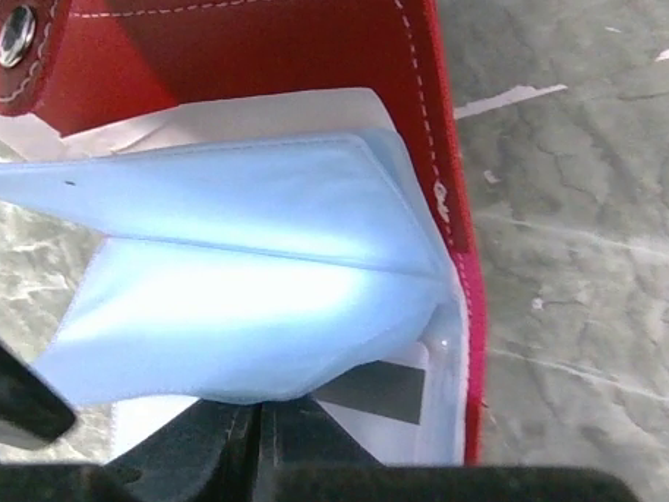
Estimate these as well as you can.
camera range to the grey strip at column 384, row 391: 14.5cm.
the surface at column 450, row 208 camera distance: 11.6cm.
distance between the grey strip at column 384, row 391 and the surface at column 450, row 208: 5.0cm.
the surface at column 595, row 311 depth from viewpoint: 13.4cm.
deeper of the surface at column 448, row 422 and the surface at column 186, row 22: The surface at column 448, row 422.
